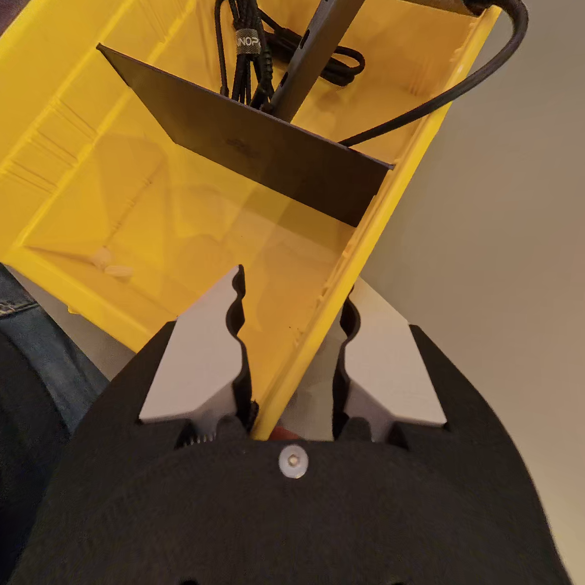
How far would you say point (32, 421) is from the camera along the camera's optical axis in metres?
0.21

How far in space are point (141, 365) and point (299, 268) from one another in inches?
5.16

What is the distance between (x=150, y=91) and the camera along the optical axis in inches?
6.22

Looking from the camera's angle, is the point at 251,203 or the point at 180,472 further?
the point at 251,203

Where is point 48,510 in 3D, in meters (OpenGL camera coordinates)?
(-0.045, -0.041, -0.046)

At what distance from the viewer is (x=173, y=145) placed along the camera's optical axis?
0.685ft

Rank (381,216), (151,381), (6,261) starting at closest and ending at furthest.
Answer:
(151,381), (381,216), (6,261)

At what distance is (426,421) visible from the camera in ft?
0.20

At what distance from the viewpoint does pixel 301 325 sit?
0.596ft

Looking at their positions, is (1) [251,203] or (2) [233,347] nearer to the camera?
(2) [233,347]

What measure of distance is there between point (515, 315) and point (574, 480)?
0.335 feet

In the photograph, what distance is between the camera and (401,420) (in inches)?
2.41

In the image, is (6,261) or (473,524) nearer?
(473,524)

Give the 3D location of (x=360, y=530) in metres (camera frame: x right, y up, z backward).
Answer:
(0.011, -0.040, -0.041)

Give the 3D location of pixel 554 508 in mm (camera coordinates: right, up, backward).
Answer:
(158, -130, -148)

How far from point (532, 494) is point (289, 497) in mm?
49

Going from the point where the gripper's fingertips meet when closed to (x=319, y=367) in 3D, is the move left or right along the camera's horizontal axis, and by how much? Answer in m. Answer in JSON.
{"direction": "right", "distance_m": 0.019}

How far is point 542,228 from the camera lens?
0.586 feet

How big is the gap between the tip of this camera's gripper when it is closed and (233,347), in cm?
8.1

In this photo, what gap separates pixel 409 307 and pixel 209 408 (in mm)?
158

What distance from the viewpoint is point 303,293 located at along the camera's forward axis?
0.18 m

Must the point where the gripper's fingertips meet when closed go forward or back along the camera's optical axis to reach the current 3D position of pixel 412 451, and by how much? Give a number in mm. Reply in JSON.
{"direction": "back", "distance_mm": 98}

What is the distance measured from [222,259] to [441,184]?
0.600 feet

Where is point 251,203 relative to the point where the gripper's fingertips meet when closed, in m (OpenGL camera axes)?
(-0.033, 0.057, -0.046)

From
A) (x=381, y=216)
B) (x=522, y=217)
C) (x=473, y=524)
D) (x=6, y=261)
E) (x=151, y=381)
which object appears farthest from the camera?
(x=522, y=217)

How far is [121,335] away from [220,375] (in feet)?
0.38

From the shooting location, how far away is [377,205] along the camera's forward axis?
105 millimetres
